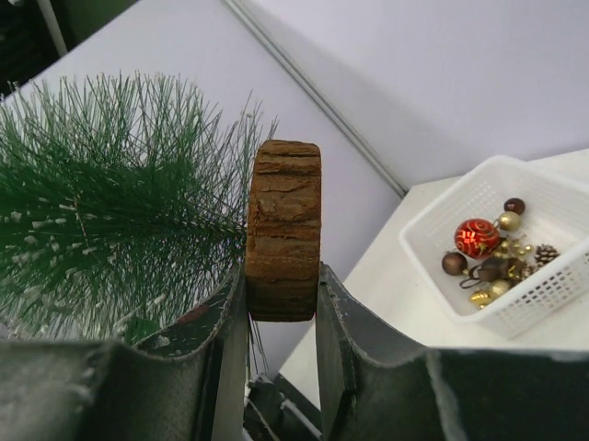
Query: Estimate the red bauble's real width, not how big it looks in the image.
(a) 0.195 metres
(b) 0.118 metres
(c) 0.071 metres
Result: (c)
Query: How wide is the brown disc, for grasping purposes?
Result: 0.025 metres
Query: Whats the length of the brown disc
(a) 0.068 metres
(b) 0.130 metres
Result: (a)
